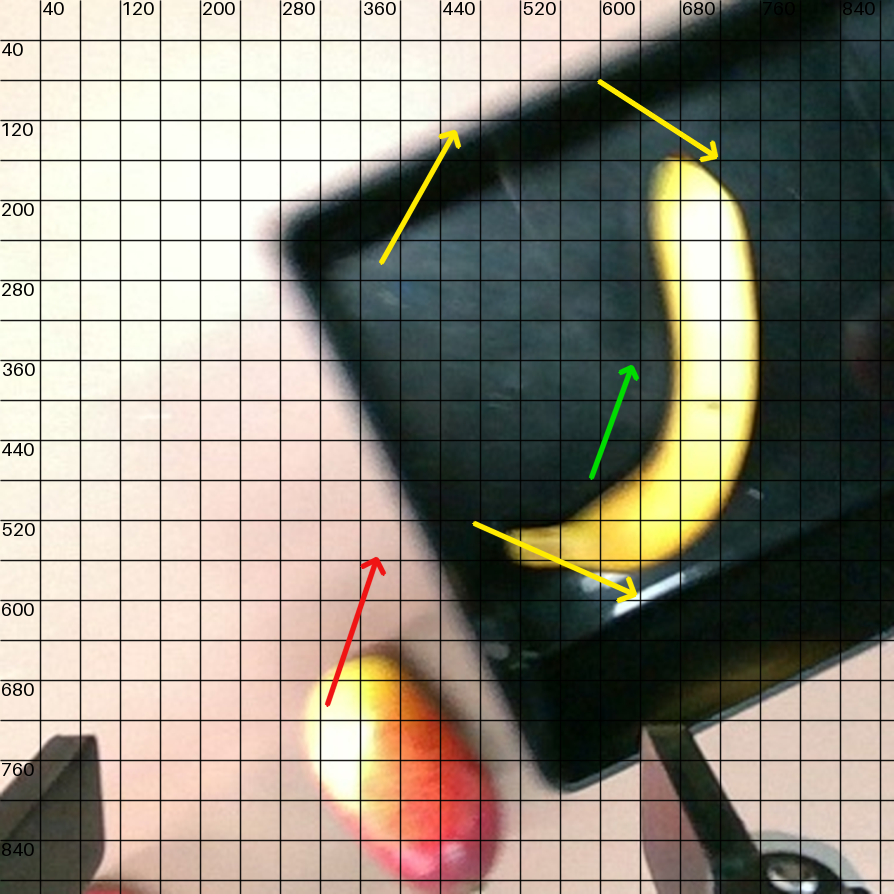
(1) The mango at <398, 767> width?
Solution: Approximately 65 mm
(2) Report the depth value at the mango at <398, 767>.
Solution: Approximately 397 mm
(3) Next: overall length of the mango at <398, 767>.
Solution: Approximately 117 mm
